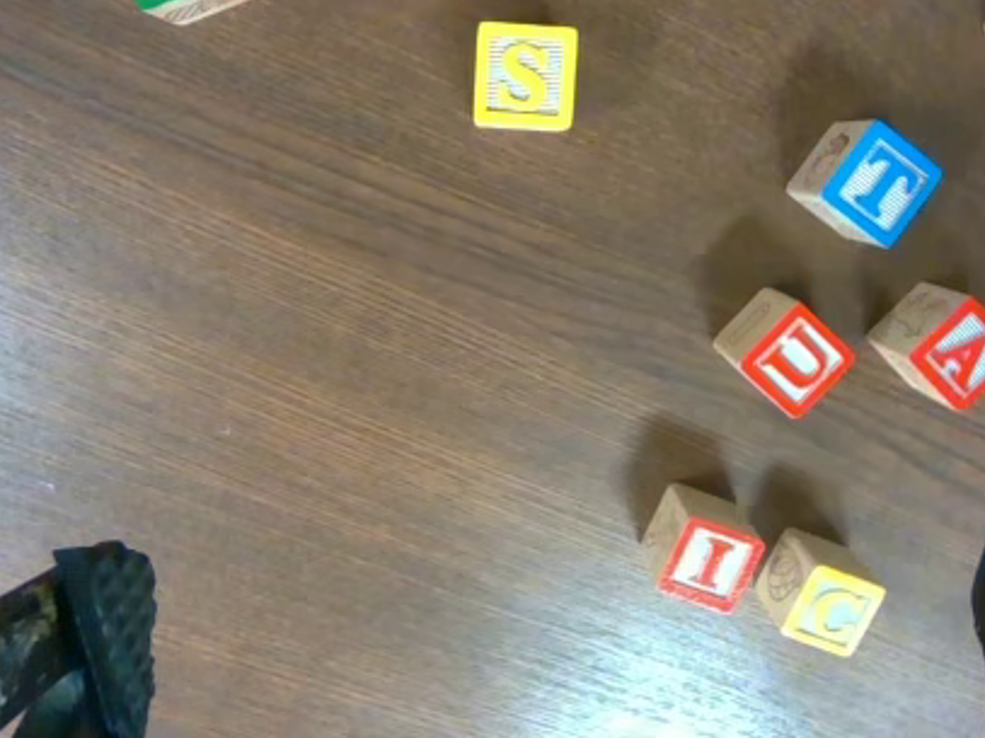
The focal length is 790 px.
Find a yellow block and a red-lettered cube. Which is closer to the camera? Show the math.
Yellow block: pixel (526, 52), depth ≈ 23.6 cm
Red-lettered cube: pixel (785, 349), depth ≈ 26.1 cm
Comparison: 23.6 < 26.1
Closer: yellow block
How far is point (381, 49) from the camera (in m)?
0.26
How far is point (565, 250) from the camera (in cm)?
28.0
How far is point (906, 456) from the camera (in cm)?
30.5
